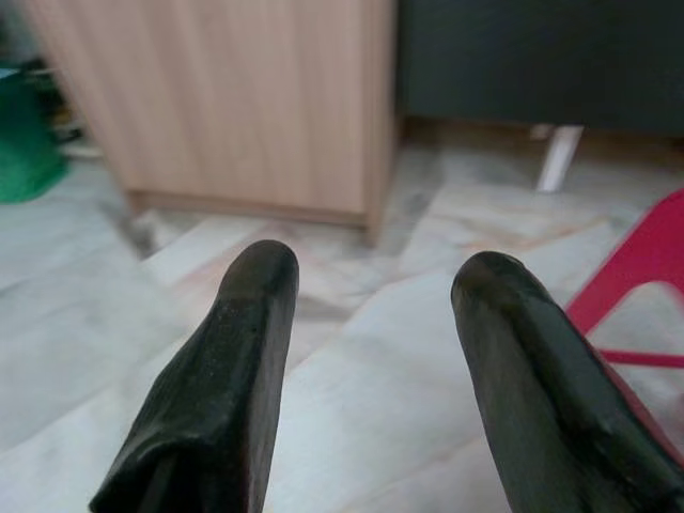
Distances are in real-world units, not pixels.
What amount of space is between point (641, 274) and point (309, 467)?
484 millimetres

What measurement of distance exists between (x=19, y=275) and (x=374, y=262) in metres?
0.728

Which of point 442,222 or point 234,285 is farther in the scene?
point 442,222

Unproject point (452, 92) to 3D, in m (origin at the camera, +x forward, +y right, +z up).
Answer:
(0.821, 0.206, 0.310)

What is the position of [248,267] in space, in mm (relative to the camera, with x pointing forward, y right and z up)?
(90, -20, -3)

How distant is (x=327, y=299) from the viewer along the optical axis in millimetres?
821

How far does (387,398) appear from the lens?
0.683 metres

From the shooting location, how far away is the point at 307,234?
93.9 centimetres

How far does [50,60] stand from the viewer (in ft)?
2.523

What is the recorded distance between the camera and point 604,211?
0.956 meters

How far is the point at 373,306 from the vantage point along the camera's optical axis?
80.6 cm

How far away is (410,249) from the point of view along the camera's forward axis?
89.9 cm

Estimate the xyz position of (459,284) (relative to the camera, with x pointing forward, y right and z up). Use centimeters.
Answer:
(10.6, 2.8, -0.7)

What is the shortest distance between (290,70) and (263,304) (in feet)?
2.202

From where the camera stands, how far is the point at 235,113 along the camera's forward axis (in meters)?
0.754

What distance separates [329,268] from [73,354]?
49.0 centimetres

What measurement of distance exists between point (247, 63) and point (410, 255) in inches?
18.39

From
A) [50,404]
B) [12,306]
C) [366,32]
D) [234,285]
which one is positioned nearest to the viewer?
[234,285]

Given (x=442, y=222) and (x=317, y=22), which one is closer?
(x=317, y=22)

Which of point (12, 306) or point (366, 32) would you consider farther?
point (12, 306)

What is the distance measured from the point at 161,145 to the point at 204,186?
0.361ft

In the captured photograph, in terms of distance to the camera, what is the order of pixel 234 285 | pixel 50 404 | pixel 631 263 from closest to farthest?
pixel 234 285
pixel 631 263
pixel 50 404

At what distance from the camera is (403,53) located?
2.575 feet
